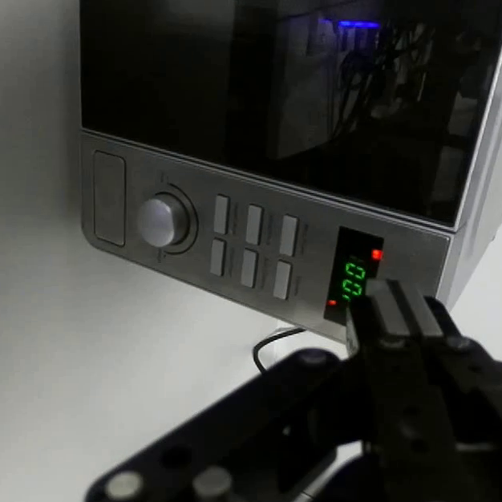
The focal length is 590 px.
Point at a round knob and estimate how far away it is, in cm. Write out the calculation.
Position in the image: (163, 220)
Opposite edges: (154, 197), (170, 244)
Span in pixels = sqrt((170 - 154)^2 + (244 - 197)^2) = 50 px
Real span: about 2.9 cm
Distance from the camera = focal length * real span / span in pixels = 590 * 2.9 / 50 = 34.2 cm
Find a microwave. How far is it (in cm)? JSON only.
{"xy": [310, 91], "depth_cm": 28.8}
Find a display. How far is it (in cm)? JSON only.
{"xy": [360, 247], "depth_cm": 29.9}
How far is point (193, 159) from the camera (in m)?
0.334
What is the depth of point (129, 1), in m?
0.329
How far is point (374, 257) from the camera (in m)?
0.297
